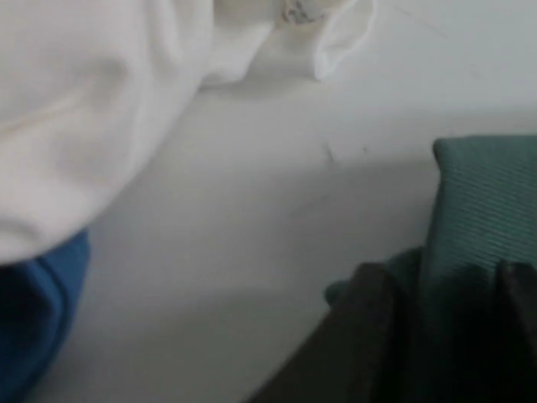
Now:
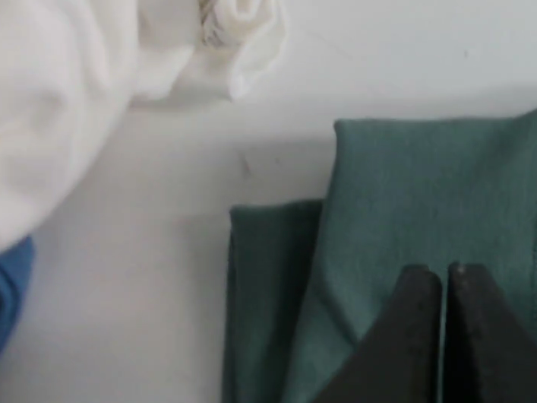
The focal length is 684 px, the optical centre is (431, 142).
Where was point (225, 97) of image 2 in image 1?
[308, 77]
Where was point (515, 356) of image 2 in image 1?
on the gripper
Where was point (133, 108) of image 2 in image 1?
[204, 90]
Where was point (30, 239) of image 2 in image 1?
[84, 235]
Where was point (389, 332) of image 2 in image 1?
on the gripper
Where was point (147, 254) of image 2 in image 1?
[216, 258]
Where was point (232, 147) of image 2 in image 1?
[312, 140]
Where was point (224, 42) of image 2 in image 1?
[307, 15]
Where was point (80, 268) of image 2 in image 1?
[140, 272]
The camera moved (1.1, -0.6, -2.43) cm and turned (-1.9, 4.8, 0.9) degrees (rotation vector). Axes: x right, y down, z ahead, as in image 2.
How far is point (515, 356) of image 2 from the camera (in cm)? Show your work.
Match in image 1: it moves with the camera, so can't triangulate
Depth by eye ≈ 8.5 cm
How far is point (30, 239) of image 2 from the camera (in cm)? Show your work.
Match in image 1: (84, 235)
Lens distortion: small
Corrected for the turn = (84, 235) rotated by (1.9, -4.8, -0.9) degrees = (12, 222)
Disparity in x = 12 - 30 = -18 px
Pixels from centre = 12 - 431 = -419 px
Depth = (focal length · move right - pixels from centre · move ahead) / disparity = (684 · 1.1 - (-419) · (-2.43)) / (-18) = (752.4 - 1018.17) / (-18) = -265.77 / (-18) = 14.8 cm
